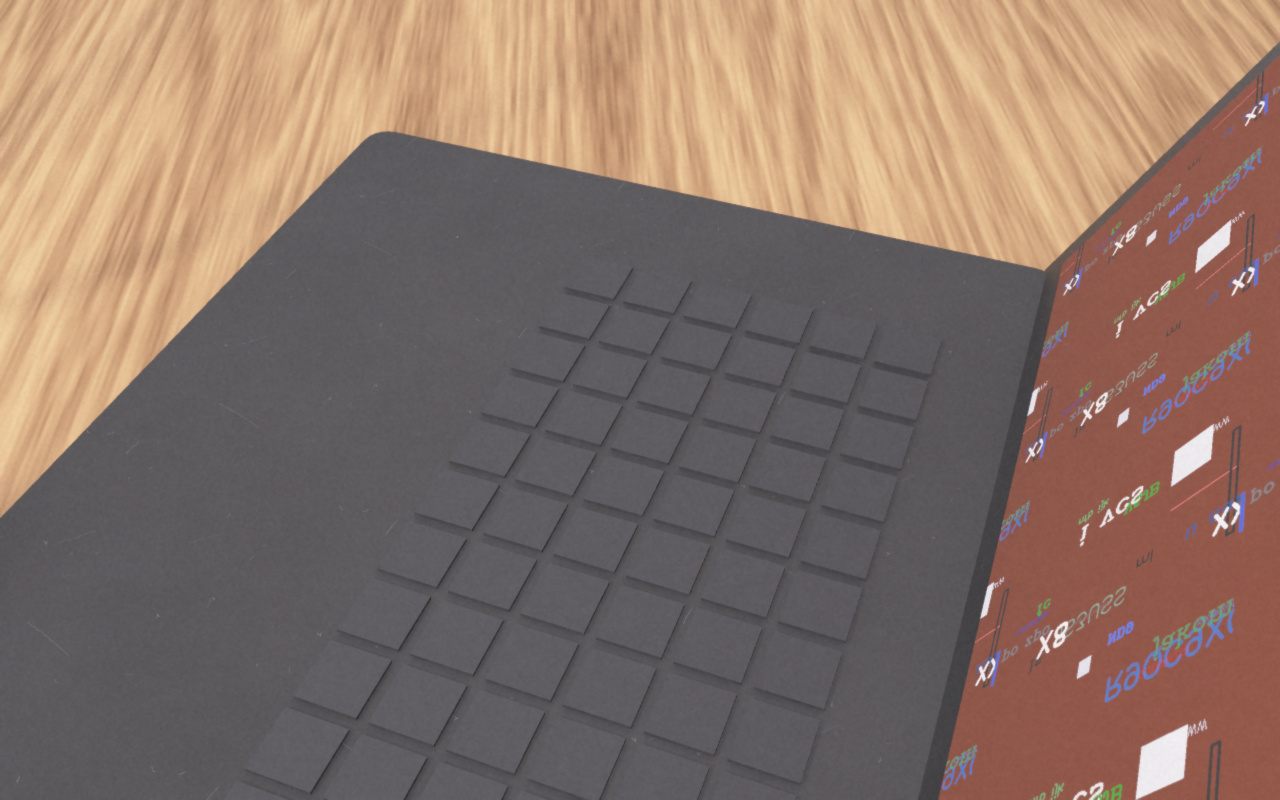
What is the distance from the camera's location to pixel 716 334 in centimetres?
36.8

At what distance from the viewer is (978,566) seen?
1.005ft

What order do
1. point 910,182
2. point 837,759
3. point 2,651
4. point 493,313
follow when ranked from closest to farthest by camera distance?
1. point 837,759
2. point 2,651
3. point 493,313
4. point 910,182

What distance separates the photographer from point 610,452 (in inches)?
13.25

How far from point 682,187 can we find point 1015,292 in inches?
4.82

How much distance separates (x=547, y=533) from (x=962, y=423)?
11.6 centimetres

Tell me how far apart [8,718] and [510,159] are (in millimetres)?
236

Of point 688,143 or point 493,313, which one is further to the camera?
point 688,143

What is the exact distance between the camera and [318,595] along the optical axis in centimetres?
30.4

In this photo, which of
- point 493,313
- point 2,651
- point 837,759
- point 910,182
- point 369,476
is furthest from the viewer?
point 910,182

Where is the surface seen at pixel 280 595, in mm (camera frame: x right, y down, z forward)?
(-86, 47, 304)

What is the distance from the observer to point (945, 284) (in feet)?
1.263

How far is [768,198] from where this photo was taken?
0.438 meters

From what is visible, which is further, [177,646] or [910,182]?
[910,182]

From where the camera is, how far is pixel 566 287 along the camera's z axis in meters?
0.384

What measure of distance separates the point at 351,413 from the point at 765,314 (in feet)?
0.400

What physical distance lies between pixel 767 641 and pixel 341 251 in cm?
19.1

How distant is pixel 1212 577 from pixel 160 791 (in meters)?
0.210

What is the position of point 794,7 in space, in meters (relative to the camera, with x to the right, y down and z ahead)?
(0.065, -0.164, 0.535)

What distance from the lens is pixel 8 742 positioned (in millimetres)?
277

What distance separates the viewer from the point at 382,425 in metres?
0.345

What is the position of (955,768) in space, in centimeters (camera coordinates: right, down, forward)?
(6.3, 7.4, 25.6)

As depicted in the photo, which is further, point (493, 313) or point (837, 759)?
point (493, 313)
